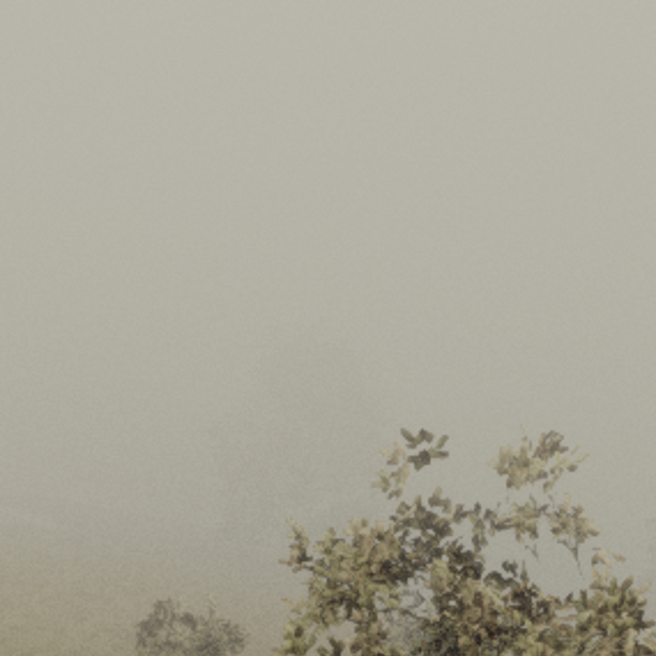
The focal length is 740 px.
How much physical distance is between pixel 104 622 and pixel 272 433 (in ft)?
110

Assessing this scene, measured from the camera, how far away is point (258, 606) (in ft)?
105

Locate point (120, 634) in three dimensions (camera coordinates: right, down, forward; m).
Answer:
(-6.66, 9.97, 22.32)

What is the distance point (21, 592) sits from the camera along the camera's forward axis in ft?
79.7

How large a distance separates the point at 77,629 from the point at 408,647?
33.8 feet

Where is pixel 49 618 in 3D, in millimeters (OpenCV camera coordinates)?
(-8966, 9479, 22434)

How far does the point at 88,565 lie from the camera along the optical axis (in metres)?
32.9

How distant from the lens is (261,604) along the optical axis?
33.9m

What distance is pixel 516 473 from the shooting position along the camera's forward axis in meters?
6.43

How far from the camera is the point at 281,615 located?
1259 inches
